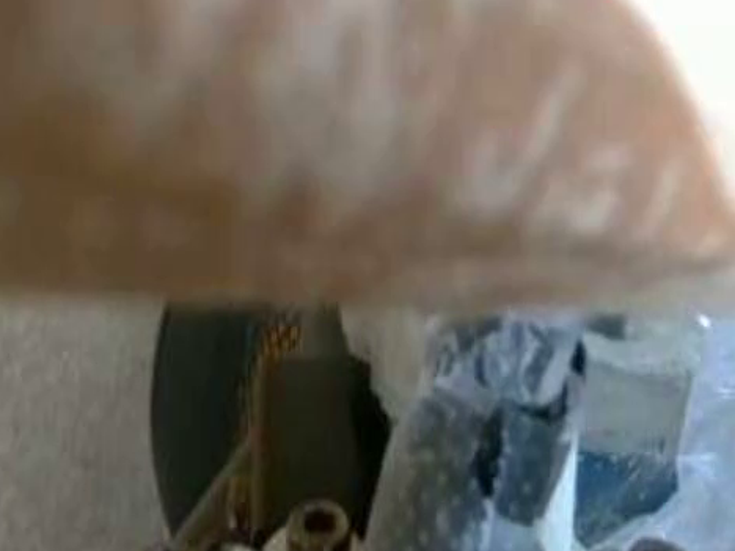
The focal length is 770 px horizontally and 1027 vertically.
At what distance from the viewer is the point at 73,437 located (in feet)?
1.195

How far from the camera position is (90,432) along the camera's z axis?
0.369 metres

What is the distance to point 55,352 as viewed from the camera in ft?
1.222

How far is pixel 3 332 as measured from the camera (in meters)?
0.365

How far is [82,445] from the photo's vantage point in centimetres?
36.5
